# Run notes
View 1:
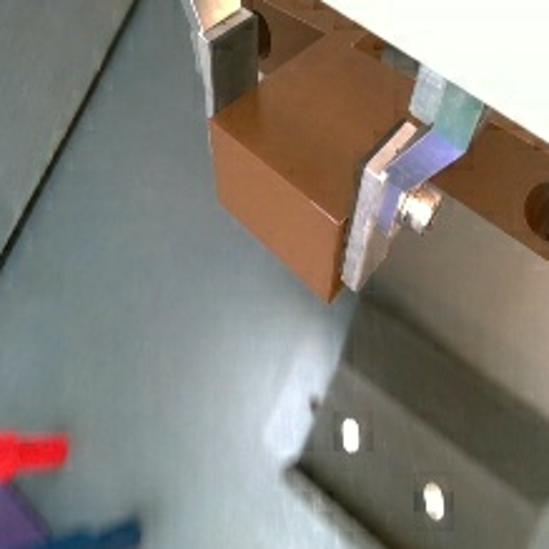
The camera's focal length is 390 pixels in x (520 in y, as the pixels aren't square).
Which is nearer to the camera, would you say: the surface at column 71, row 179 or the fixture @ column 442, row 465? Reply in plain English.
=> I'd say the fixture @ column 442, row 465.
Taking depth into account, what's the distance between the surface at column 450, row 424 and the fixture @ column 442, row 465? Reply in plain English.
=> Roughly 18 mm.
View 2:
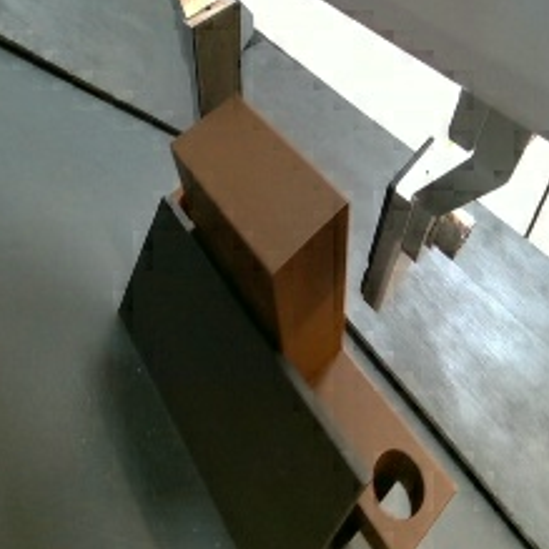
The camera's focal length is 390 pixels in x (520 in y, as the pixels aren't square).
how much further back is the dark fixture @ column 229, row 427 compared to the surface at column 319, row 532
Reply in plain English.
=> About 22 mm.
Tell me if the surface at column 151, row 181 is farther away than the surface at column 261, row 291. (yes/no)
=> yes
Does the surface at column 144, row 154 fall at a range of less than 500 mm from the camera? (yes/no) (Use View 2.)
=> yes
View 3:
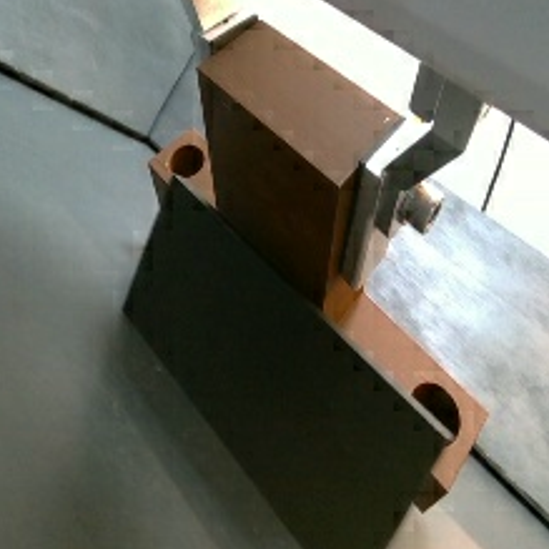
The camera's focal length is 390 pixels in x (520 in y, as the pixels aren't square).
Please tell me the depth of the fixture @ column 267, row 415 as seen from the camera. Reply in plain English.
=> Somewhere near 131 mm.
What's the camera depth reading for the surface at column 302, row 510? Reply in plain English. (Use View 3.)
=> 124 mm, roughly.
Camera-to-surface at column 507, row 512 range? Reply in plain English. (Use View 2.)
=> About 287 mm.
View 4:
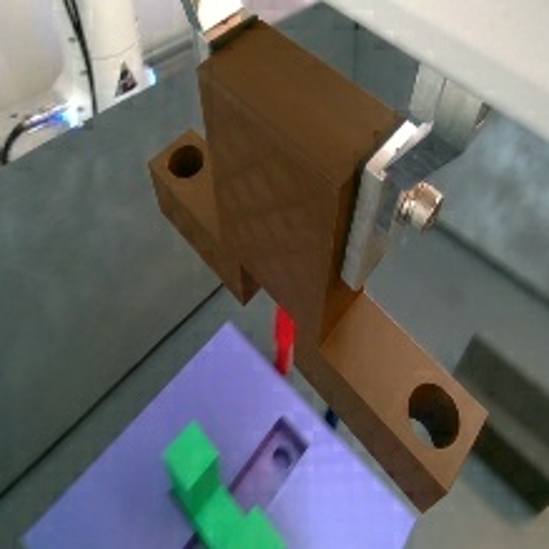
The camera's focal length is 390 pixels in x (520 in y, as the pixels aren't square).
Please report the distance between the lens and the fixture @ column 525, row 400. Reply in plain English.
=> I'd estimate 437 mm.
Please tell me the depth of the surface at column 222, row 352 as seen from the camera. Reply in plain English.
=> Roughly 411 mm from the viewpoint.
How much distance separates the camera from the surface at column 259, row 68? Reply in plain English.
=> Around 134 mm.
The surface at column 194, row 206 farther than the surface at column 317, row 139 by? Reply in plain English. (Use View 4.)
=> Close to 90 mm.
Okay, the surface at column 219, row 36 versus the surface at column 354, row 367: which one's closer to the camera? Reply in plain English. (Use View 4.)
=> It's the surface at column 219, row 36.
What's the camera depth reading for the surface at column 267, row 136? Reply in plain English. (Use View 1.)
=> Maybe 150 mm.
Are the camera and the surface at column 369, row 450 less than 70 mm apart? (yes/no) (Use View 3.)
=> no
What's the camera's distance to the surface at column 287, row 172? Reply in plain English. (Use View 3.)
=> Around 113 mm.
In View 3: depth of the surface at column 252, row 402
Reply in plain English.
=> The camera is 134 mm from the surface at column 252, row 402.
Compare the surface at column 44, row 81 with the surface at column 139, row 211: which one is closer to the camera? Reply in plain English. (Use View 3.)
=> The surface at column 139, row 211, it seems.
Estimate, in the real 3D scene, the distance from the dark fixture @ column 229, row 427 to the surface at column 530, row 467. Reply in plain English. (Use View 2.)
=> Around 272 mm.
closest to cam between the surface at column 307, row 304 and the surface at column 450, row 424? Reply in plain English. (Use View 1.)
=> The surface at column 450, row 424, by the look of it.
